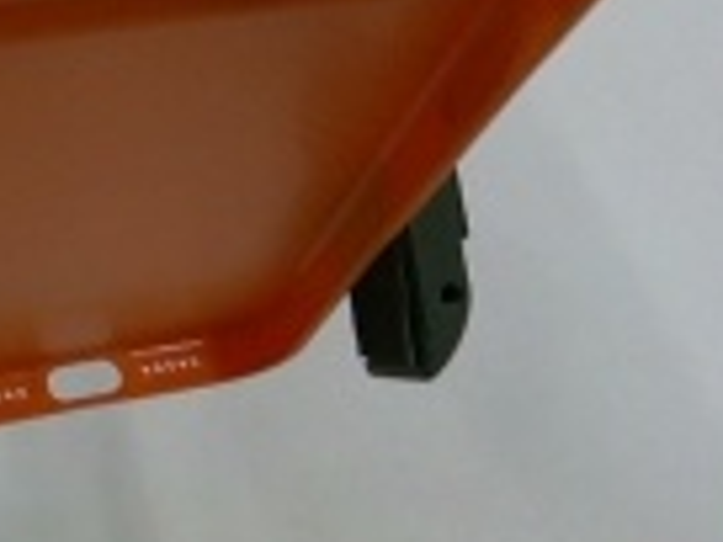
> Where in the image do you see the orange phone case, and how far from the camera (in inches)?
(130, 188), 5.3 in
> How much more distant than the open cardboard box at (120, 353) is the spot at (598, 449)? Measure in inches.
I can't tell, because I don't see any open cardboard box.
